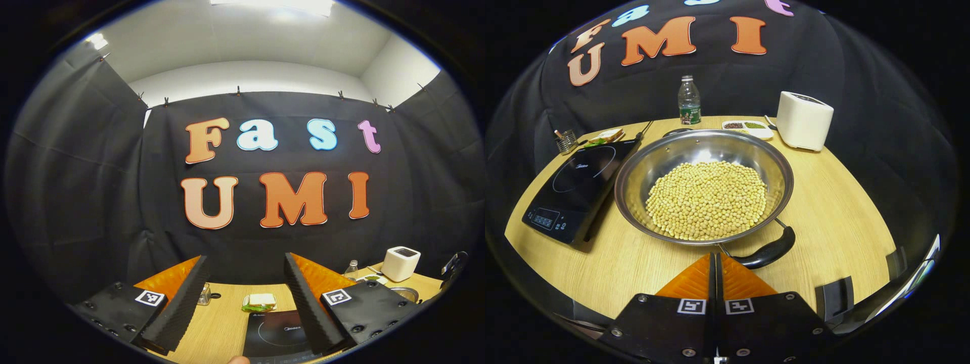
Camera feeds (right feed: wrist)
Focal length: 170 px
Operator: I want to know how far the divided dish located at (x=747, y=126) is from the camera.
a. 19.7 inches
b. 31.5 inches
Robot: a. 19.7 inches
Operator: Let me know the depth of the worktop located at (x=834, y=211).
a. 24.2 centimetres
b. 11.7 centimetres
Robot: a. 24.2 centimetres
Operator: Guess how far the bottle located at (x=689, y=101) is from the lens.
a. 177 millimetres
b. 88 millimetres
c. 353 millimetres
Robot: c. 353 millimetres
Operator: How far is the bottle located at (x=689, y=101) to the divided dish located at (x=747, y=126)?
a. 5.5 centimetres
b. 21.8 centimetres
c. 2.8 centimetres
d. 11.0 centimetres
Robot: b. 21.8 centimetres
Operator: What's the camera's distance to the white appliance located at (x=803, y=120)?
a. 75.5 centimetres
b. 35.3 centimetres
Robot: b. 35.3 centimetres
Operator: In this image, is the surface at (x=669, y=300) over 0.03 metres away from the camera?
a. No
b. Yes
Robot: b. Yes
